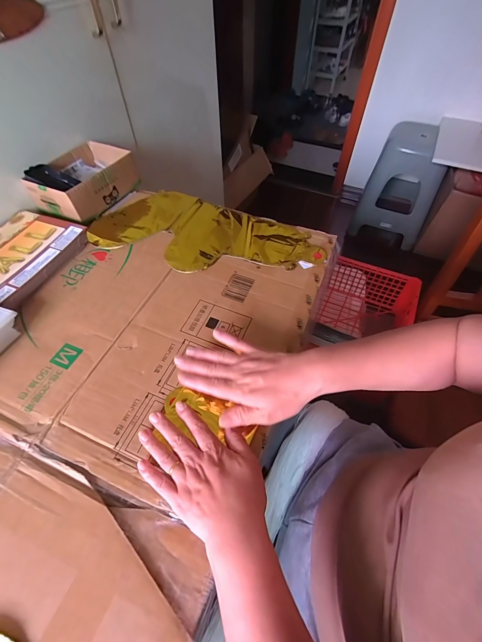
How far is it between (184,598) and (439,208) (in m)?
2.01

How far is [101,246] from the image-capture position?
0.55 metres

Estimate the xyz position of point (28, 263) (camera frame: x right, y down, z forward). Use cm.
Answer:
(-36.3, -9.9, 49.2)

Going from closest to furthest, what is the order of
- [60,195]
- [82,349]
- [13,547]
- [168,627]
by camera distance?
1. [168,627]
2. [13,547]
3. [82,349]
4. [60,195]

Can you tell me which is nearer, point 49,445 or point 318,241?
point 49,445

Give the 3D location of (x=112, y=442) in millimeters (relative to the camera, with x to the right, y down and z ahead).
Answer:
(-152, 144, 342)

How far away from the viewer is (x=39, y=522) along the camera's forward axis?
294mm

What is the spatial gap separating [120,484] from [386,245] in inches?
83.45

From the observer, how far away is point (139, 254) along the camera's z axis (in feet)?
1.75

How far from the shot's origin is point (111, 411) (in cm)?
36.2

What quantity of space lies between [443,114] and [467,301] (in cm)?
168.4

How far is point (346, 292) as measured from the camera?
3.287 ft

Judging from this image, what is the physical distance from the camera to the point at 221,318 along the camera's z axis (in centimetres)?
44.7

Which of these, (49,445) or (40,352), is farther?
(40,352)

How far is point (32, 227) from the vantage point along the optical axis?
0.55m

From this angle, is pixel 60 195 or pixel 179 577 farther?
pixel 60 195

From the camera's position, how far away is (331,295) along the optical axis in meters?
1.00

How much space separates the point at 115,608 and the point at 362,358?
1.109 feet

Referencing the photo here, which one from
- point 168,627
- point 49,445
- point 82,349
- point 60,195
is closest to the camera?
point 168,627

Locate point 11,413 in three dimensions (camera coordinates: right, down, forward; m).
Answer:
(-0.286, 0.116, 0.361)

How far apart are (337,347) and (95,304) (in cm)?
37.0

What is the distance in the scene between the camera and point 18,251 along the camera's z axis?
1.667 feet

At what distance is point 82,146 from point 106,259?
31.9 cm
